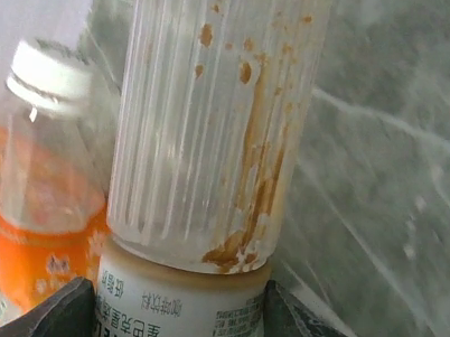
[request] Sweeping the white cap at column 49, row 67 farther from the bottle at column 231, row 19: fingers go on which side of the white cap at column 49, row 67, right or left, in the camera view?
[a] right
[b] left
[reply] [a]
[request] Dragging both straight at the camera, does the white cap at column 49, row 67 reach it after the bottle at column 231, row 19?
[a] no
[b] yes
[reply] [b]
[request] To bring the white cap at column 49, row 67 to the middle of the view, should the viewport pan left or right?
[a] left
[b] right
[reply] [a]
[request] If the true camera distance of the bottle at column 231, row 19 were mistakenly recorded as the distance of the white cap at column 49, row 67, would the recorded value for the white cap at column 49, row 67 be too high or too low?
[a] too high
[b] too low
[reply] [b]
